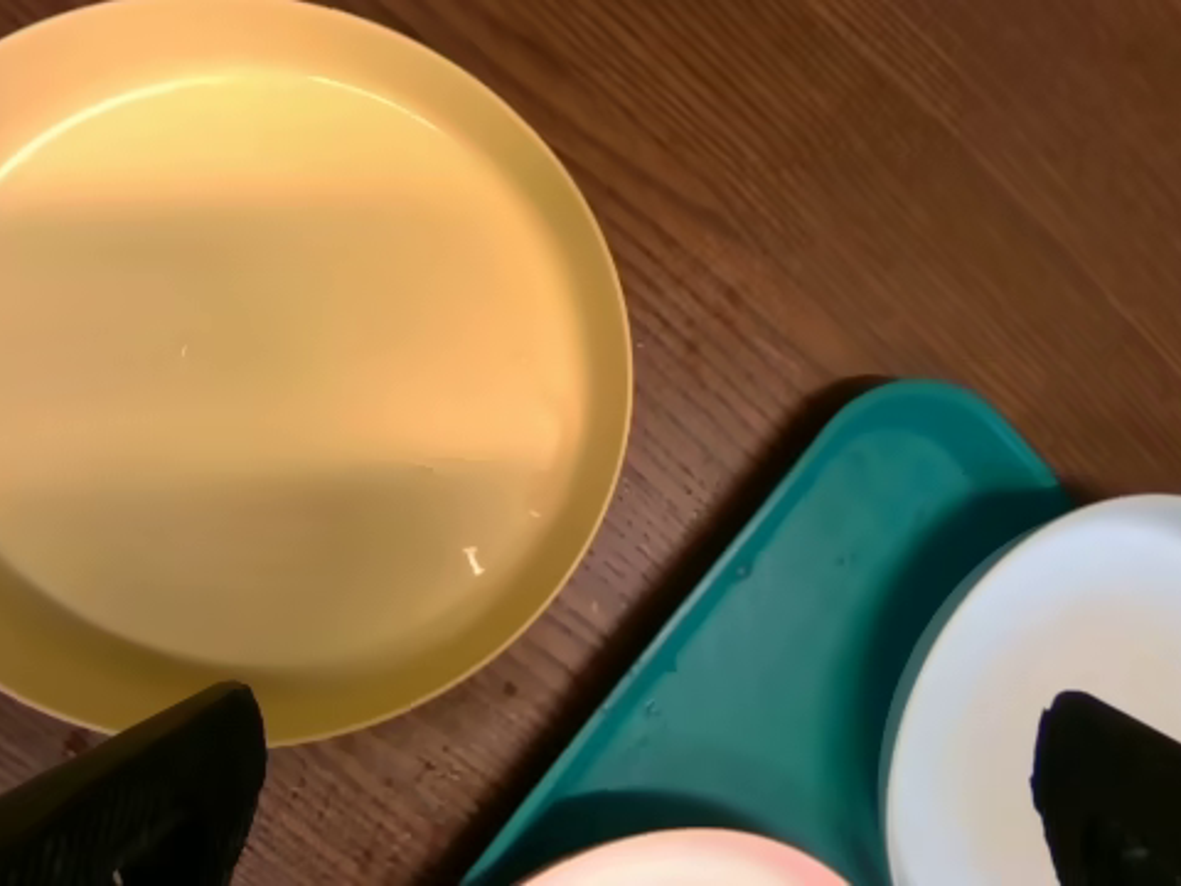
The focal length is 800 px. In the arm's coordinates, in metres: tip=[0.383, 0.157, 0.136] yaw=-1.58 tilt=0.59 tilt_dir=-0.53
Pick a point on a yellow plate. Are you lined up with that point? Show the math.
Yellow plate: at (244, 343)
Spot straight below the gripper: (494, 586)
Gap right in the picture: about -0.066 m
Gap up in the picture: about 0.065 m
Picture right, in the arm's axes = (cos(yaw), sin(yaw)) = (cos(-1.58), sin(-1.58)) = (-0.009, -1.000)
Picture up, in the arm's axes = (-sin(yaw), cos(yaw)) = (1.000, -0.009)
Move = gap right * picture right + gap up * picture up = -0.066 * (-0.009, -1.000) + 0.065 * (1.000, -0.009) = (0.066, 0.065) m
New position = tip + move = (0.383, 0.157) + (0.066, 0.065) = (0.449, 0.222) m
Length of the move = sqrt(0.066^2 + 0.065^2) = 0.093 m
Lined up (within 0.02 m)? 0.093 >= 0.02, so no
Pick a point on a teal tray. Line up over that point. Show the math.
Teal tray: at (731, 737)
Spot straight below the gripper: (494, 586)
Gap right in the picture: about 0.074 m
Gap up in the picture: about -0.049 m
Picture right, in the arm's axes = (cos(yaw), sin(yaw)) = (cos(-1.58), sin(-1.58)) = (-0.009, -1.000)
Picture up, in the arm's axes = (-sin(yaw), cos(yaw)) = (1.000, -0.009)
Move = gap right * picture right + gap up * picture up = 0.074 * (-0.009, -1.000) + (-0.049) * (1.000, -0.009) = (-0.050, -0.074) m
New position = tip + move = (0.383, 0.157) + (-0.050, -0.074) = (0.333, 0.083) m
Length of the move = sqrt((-0.050)^2 + (-0.074)^2) = 0.089 m
Already lined up (within 0.02 m)? 0.089 >= 0.02, so no
